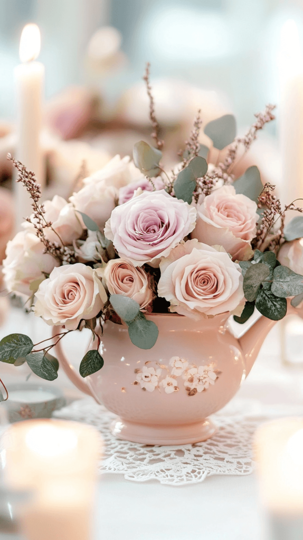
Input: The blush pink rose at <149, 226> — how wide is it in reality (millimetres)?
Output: About 70mm
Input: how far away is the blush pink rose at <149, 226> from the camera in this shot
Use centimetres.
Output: About 61.1cm
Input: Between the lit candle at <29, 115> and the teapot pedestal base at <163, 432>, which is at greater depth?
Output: The lit candle
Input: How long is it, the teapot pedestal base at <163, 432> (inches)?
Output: About 3.5in
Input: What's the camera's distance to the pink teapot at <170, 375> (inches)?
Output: About 25.1in
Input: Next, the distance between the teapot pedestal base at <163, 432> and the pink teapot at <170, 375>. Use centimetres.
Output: About 6.2cm
